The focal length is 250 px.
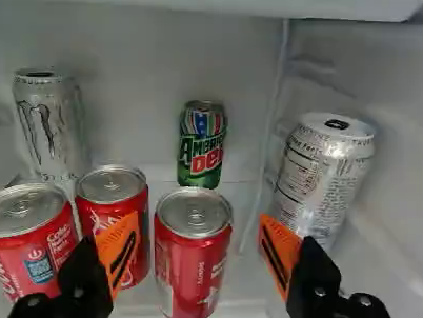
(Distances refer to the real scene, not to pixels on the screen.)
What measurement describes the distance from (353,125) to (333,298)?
0.456 feet

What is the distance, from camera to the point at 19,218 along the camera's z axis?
0.15 m

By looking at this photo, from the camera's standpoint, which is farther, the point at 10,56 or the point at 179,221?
the point at 10,56

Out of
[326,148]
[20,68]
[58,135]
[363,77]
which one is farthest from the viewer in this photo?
[20,68]

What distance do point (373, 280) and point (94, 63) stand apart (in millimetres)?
378

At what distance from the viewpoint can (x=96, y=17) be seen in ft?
0.98

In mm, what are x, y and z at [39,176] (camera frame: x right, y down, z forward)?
(-208, 21, 292)

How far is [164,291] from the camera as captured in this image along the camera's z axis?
0.19 metres

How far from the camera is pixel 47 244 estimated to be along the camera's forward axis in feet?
0.50

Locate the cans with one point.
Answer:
(193, 268)

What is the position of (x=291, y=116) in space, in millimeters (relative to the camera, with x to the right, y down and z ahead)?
(107, -57, 353)

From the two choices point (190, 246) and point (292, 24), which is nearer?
point (190, 246)

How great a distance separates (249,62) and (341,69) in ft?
0.42

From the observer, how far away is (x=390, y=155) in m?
0.20

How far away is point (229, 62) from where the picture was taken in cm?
34.7

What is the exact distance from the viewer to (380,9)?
0.11 metres

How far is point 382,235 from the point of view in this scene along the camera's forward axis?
0.20 m

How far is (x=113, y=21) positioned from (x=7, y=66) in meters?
0.14
